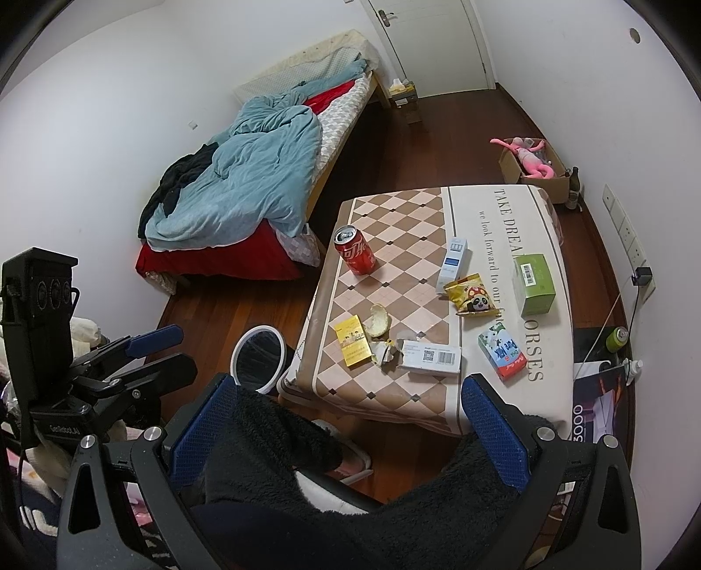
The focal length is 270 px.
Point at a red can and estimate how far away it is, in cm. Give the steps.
Location: (349, 242)
Edges: (342, 258), (367, 243)
Size in pixels = sqrt((367 - 342)^2 + (258 - 243)^2) = 29 px
Actual size ≈ 6.1 cm
Distance from the camera = focal length * actual size / size in pixels = 270 * 6.1 / 29 = 56.8 cm
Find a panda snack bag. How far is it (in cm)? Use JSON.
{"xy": [468, 293], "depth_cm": 44.5}
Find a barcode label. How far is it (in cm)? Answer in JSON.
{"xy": [526, 270], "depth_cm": 38.9}
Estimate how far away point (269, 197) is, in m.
0.877
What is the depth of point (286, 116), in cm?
134.5
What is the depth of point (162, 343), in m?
0.200
